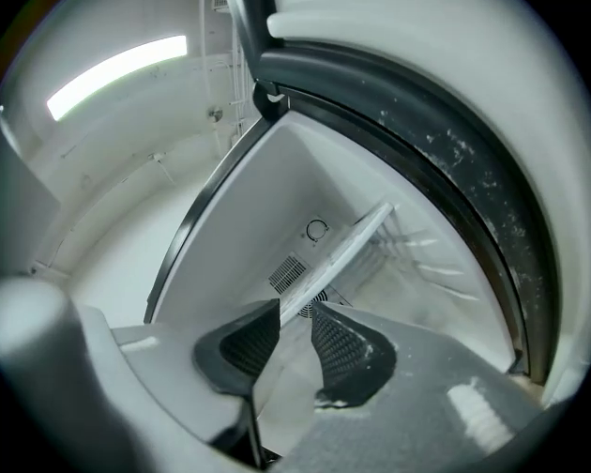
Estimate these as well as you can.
Tell me which of the point at [283, 355] and the point at [261, 190] sits nearer to the lens.
the point at [261, 190]
Checking: how far is the point at [395, 307] from my camera right now, in mm?
247 mm
Does the point at [204, 236] appear closer to the camera than the point at [171, 187] in this picture?
yes
